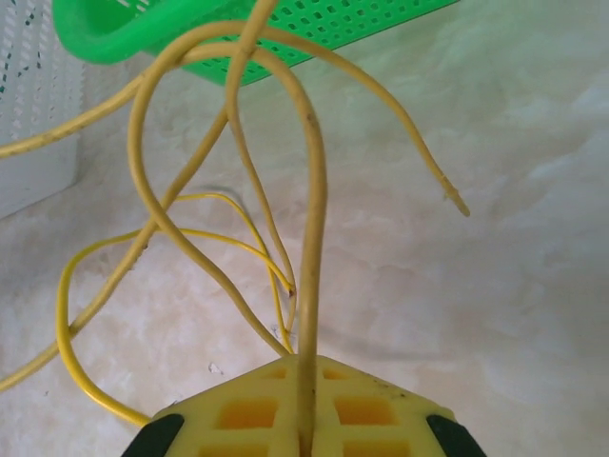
The distance between the lens and point (558, 45) is 168 mm.
From point (41, 73) to point (442, 46) it is 317 mm.
The camera is separated from point (442, 46) by 195 mm.
